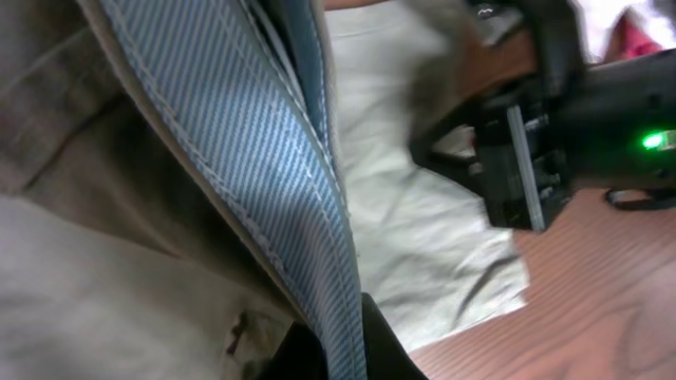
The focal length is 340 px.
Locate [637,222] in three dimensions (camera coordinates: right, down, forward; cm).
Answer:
(26.3, 2.8, 30.1)

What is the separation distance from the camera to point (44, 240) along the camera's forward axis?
18.0cm

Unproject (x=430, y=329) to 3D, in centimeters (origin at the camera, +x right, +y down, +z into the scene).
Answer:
(6.4, 10.0, 24.5)

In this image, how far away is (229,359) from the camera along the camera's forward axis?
201 millimetres

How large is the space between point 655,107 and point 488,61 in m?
0.15

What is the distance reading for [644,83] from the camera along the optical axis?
13.0cm

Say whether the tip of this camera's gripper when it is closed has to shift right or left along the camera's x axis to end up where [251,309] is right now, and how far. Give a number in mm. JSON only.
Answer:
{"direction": "left", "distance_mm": 53}

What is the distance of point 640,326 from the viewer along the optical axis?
0.29m

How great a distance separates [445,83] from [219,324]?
227 mm

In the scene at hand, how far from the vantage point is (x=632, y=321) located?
28.9cm

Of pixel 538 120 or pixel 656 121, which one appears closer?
pixel 656 121

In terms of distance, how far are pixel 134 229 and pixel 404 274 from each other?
17.1 cm

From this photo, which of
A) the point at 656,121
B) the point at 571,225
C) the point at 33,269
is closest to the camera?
the point at 656,121

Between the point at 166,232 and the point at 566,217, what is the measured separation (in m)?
0.30

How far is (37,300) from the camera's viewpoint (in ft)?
0.58

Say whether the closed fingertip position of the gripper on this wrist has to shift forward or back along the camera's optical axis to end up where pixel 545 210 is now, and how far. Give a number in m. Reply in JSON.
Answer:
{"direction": "forward", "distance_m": 0.061}

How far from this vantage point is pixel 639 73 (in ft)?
0.44

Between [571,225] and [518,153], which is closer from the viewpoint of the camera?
[518,153]

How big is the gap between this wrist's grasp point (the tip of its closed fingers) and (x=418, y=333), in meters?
0.17

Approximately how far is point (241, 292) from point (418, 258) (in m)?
0.12

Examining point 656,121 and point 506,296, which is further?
point 506,296

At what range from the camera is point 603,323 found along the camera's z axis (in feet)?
0.93

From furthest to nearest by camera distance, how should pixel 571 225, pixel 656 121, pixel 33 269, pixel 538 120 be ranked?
1. pixel 571 225
2. pixel 33 269
3. pixel 538 120
4. pixel 656 121

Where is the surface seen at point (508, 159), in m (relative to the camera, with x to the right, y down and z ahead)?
(0.075, -0.014, 0.151)

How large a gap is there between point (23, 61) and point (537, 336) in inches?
15.32

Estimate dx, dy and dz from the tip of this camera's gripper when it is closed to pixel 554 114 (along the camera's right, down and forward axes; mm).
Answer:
(96, -68, 57)

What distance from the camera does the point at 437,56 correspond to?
260 mm
